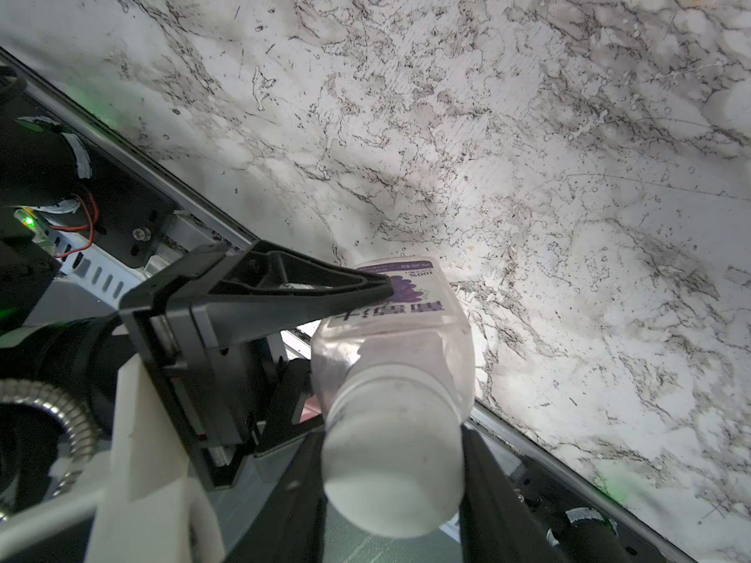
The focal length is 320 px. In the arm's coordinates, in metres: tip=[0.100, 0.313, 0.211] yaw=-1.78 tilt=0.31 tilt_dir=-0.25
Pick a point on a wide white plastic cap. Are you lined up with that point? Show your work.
Wide white plastic cap: at (395, 468)
Going straight down, the gripper lands at: (402, 453)
Offset right in the image ≈ -0.002 m
Offset up in the image ≈ 0.010 m, ignoring height (the point only appears below the landing spot because of the viewpoint)
Image right, in the arm's axes = (cos(yaw), sin(yaw)) = (cos(-1.78), sin(-1.78)) = (-0.208, -0.978)
Image up, in the arm's axes = (-sin(yaw), cos(yaw)) = (0.978, -0.208)
Move = offset right * image right + offset up * image up = -0.002 * (-0.208, -0.978) + 0.010 * (0.978, -0.208) = (0.010, 0.000) m
Goal = tip + move = (0.100, 0.313) + (0.010, 0.000) = (0.110, 0.313) m
Distance to move = sqrt(0.010^2 + 0.000^2) = 0.010 m
Lined up (within 0.02 m)? 0.010 < 0.02, so yes
